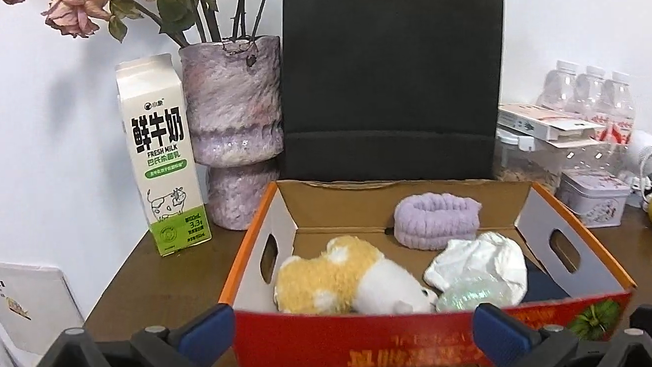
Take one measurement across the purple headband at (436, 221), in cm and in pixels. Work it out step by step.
Real size ≈ 9.8 cm
Opposite edges: (393, 221), (479, 221)
Size in the image = 479 - 393 = 86 px
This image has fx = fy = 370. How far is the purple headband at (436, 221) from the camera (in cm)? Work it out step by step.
Distance from the camera = focal length × real size / size in the image = 370 × 9.8 / 86 = 42.2 cm
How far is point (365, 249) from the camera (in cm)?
32.8
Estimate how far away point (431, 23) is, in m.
0.368
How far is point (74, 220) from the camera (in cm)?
57.3
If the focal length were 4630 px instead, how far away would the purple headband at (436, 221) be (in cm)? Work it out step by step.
Distance from the camera = focal length × real size / size in the image = 4630 × 9.8 / 86 = 527.6 cm
